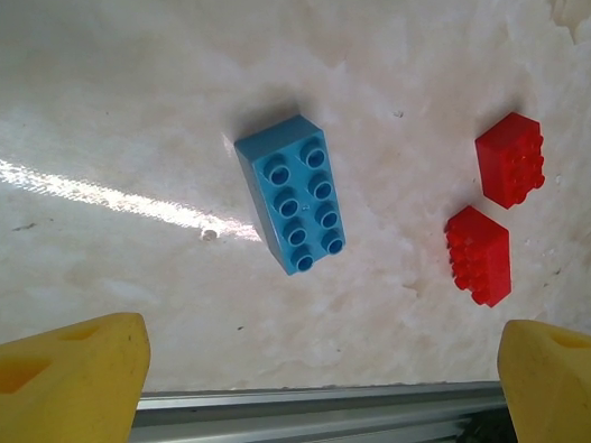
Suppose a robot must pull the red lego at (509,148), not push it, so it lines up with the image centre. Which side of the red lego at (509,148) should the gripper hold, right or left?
Left
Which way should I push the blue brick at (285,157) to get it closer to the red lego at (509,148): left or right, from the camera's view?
Right
